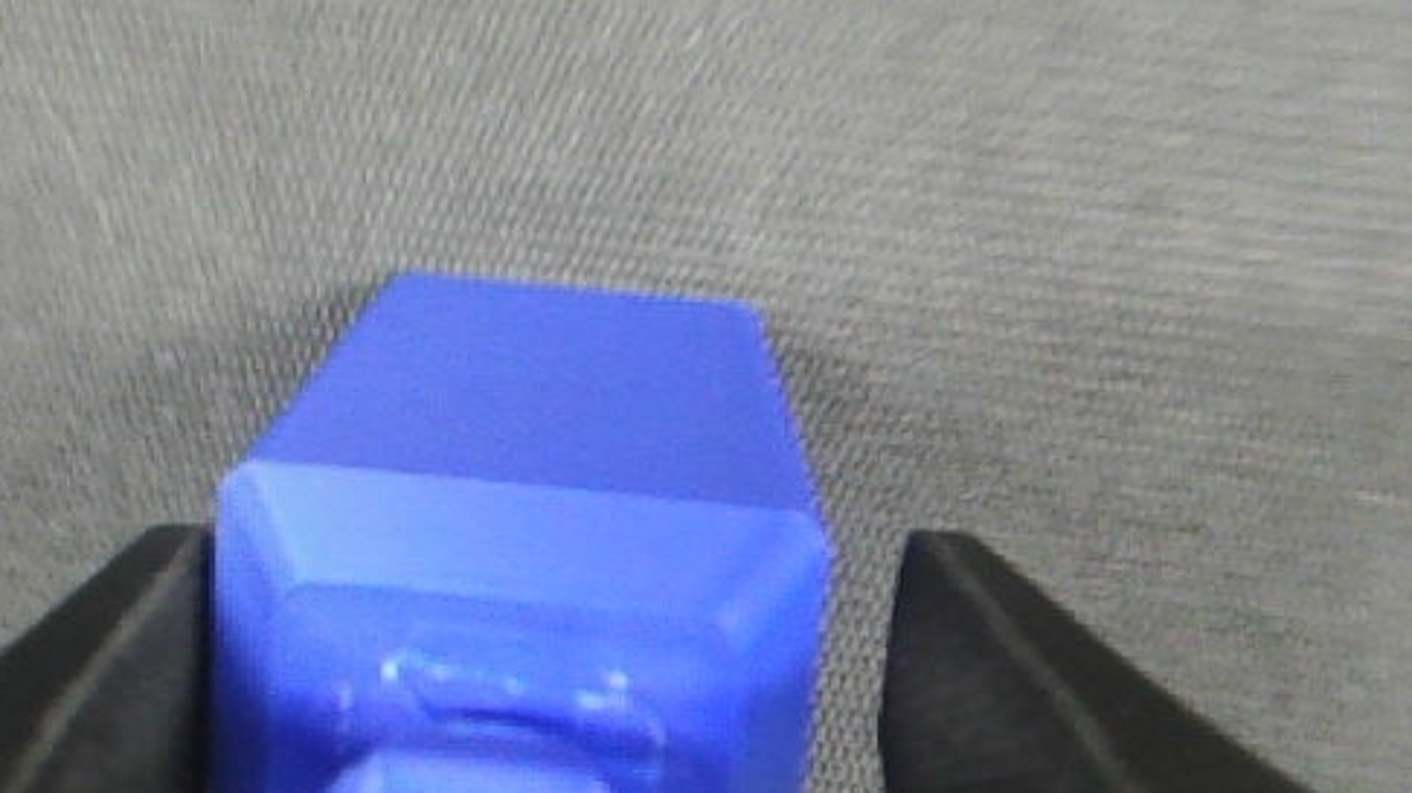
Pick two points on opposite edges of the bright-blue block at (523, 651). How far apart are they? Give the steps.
Real size: about 4.7 cm
Endpoints: (216, 643), (817, 659)
Apparent size = sqrt((817 - 216)^2 + (659 - 643)^2) = 601 px
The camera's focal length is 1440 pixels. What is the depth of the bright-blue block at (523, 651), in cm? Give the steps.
Distance from the camera = focal length * real size / apparent size = 1440 * 4.7 / 601 = 11.3 cm
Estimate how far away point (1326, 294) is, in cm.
17.4
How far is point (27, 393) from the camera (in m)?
0.187
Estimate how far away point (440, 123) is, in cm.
17.8
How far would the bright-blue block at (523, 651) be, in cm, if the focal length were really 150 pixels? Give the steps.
Distance from the camera = focal length * real size / apparent size = 150 * 4.7 / 601 = 1.2 cm
